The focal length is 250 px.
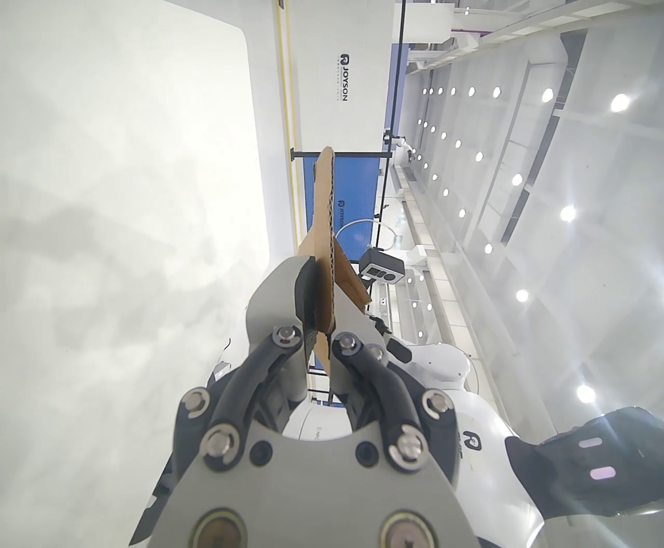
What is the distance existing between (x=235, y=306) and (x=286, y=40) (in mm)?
3009

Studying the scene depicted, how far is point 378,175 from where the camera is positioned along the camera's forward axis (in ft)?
9.754

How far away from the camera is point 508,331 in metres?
4.473

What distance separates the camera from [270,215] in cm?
250.6

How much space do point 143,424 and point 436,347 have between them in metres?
0.661

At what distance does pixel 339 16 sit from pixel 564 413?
560.8 centimetres

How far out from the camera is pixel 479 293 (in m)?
5.311

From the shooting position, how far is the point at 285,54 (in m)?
2.388

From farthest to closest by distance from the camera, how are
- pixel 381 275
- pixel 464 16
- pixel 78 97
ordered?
pixel 464 16 → pixel 381 275 → pixel 78 97

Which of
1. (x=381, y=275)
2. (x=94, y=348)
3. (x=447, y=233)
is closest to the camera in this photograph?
(x=94, y=348)

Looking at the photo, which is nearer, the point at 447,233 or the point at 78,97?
the point at 78,97

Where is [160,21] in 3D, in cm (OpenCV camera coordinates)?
(-20.2, -33.0, 28.5)

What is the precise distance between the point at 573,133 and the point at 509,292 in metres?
2.805

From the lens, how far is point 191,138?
0.385 m

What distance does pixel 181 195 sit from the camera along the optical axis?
37.9 centimetres

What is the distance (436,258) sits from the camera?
263.24 inches

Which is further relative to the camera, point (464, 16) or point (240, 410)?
point (464, 16)

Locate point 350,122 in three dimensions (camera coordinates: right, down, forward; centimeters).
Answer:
(36.4, -171.6, 268.4)

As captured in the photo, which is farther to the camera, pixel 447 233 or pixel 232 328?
pixel 447 233

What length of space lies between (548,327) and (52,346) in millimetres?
5348

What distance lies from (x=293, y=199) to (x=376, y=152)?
45.78 inches

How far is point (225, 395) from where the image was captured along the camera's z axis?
0.068m

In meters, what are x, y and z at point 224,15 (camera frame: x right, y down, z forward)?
(-0.557, -1.585, 1.371)
